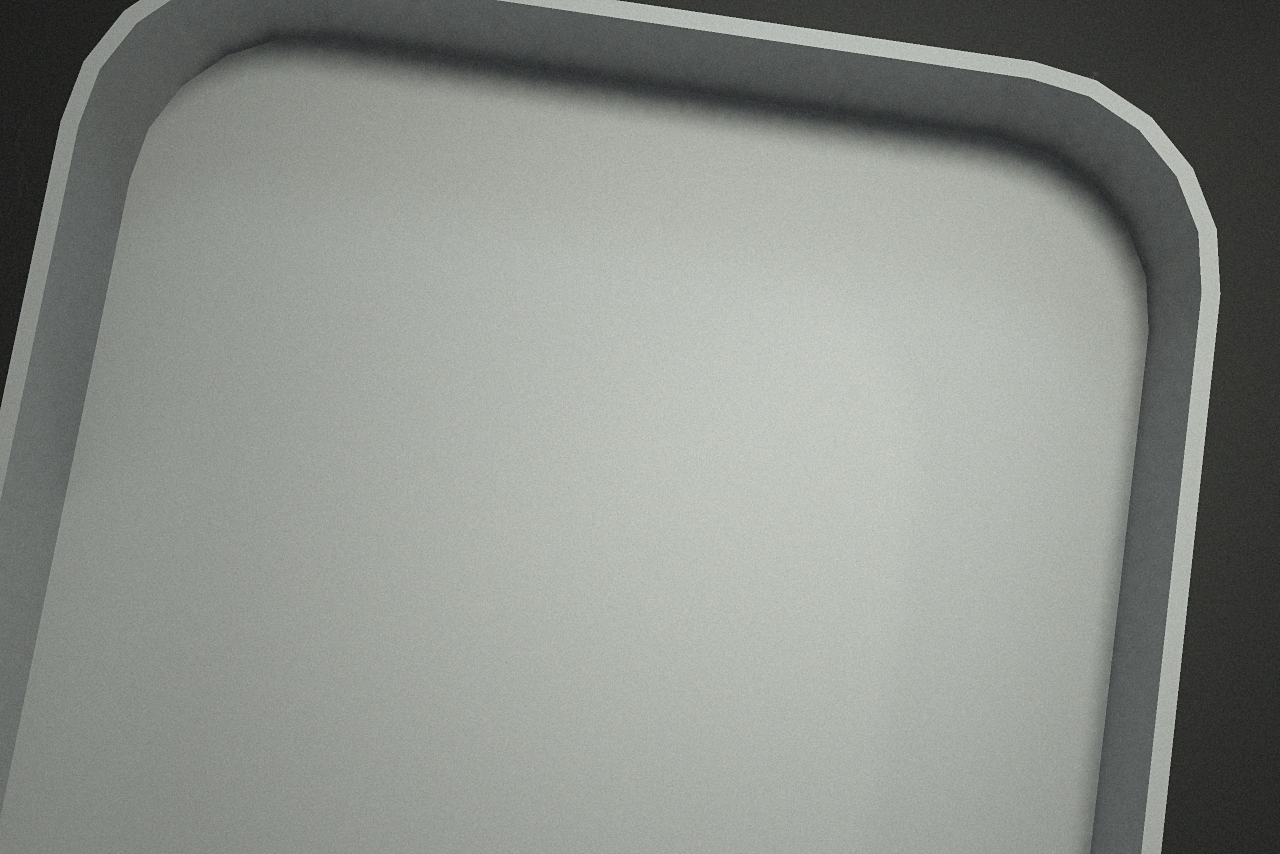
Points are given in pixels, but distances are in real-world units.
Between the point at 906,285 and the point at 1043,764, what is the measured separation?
8.9 cm

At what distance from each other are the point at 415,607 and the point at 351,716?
0.022m

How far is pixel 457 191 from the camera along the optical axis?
334mm

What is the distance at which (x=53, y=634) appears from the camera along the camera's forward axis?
32.1cm

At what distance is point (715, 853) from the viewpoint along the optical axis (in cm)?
31.6

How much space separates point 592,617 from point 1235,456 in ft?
0.394

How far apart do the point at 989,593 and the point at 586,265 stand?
93 mm

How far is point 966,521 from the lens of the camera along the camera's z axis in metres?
0.325

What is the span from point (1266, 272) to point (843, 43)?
9.4cm

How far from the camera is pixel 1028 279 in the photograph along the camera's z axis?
0.332 m

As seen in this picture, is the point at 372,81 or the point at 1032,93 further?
the point at 372,81

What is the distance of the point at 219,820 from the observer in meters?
0.317

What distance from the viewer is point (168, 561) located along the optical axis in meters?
0.324

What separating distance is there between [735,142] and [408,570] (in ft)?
0.323

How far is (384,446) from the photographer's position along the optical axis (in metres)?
0.327

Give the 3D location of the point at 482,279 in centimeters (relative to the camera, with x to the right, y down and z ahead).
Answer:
(-2.9, -2.7, 33.2)

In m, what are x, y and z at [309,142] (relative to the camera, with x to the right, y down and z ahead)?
(-0.061, -0.052, 0.335)

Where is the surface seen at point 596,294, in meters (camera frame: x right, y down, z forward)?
(-0.008, -0.024, 0.331)

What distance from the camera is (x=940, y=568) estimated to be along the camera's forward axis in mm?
324
